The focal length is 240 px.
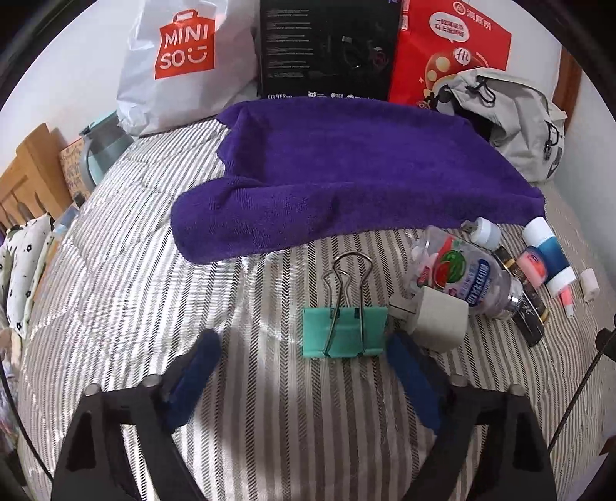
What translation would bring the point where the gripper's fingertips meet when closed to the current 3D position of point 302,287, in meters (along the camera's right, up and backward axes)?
(-0.001, 0.023, -0.007)

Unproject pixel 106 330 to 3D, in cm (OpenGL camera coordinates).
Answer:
(-13.5, -4.3, -11.4)

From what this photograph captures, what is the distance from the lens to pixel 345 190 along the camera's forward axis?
133 millimetres

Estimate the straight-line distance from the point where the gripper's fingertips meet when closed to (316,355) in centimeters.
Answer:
2.3

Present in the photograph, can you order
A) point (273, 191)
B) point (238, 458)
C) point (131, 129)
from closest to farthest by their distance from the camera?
1. point (238, 458)
2. point (273, 191)
3. point (131, 129)

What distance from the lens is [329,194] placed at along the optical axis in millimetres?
132

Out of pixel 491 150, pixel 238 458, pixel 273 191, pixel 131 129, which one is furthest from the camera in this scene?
pixel 131 129

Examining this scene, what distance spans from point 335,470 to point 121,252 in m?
0.211

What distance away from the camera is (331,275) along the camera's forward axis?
5.61 inches

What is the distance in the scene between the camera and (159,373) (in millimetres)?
104

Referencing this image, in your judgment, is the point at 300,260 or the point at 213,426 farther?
the point at 300,260

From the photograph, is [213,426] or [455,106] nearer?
[213,426]

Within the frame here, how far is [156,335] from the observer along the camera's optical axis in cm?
11.6

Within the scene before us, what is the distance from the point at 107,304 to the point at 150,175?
0.163 meters

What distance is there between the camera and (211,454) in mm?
82

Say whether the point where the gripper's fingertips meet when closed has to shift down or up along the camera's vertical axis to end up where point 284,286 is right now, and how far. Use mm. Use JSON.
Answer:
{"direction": "up", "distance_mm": 24}

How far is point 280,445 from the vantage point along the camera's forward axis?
88mm

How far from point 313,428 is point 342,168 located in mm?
200

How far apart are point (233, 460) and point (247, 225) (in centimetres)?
12.4

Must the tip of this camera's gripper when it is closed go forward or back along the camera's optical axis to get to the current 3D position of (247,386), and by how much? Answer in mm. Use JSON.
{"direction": "back", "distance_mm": 26}

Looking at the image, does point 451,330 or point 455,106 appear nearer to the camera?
point 451,330

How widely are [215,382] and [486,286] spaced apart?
156 millimetres

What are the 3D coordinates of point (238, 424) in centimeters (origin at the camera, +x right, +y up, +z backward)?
(-3.2, -7.5, -9.2)

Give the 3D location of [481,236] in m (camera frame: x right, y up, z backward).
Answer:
(0.140, 0.025, -0.148)

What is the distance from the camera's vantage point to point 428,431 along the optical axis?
8.8 centimetres

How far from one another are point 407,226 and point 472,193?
0.206 ft

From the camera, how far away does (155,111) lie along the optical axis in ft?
0.790
